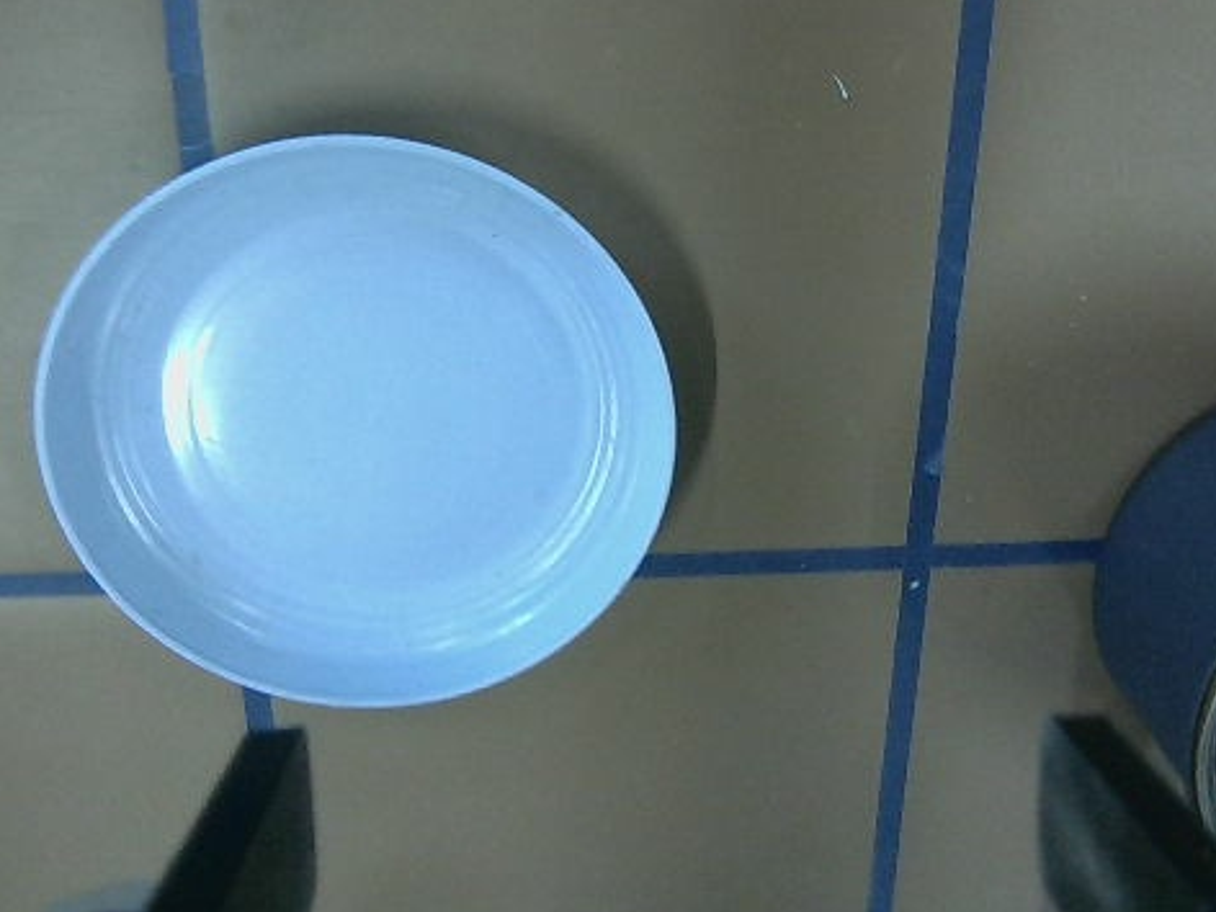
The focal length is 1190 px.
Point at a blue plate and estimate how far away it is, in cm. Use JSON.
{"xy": [354, 392], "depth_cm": 39.7}
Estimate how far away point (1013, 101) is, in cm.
37.5
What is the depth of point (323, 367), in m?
0.393
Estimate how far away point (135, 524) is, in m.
0.403
